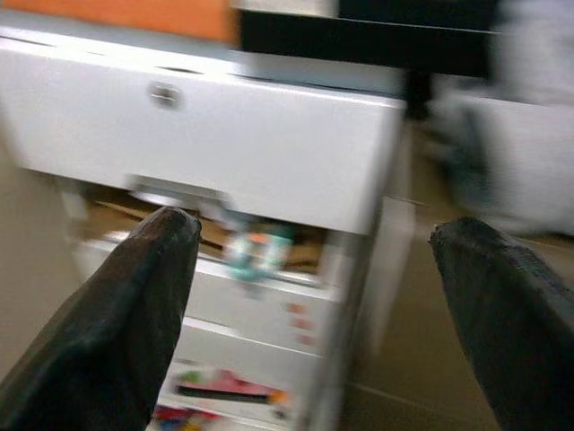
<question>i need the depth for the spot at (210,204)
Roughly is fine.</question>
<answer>About 42 cm.</answer>
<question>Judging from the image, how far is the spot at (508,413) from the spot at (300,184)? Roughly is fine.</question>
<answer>About 30 cm.</answer>
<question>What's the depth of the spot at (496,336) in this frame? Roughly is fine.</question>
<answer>About 7 cm.</answer>
